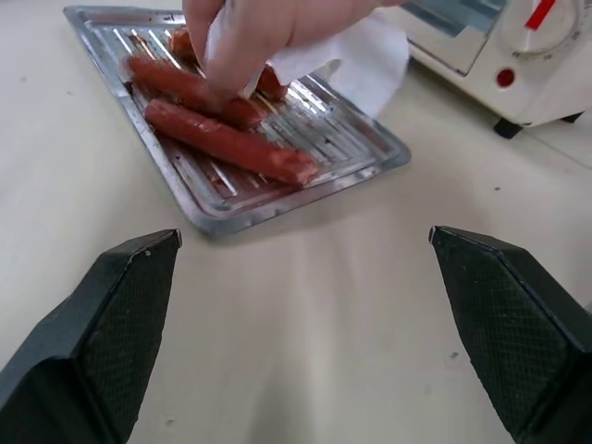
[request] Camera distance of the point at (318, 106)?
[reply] Approximately 25.4 cm.
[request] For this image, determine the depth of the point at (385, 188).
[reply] Approximately 21.0 cm.
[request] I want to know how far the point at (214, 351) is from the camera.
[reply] Approximately 12.6 cm.
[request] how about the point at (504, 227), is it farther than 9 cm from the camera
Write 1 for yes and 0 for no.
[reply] 1
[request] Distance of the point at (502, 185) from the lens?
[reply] Approximately 24.1 cm.
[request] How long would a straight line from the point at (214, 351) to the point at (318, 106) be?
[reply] Approximately 18.5 cm.
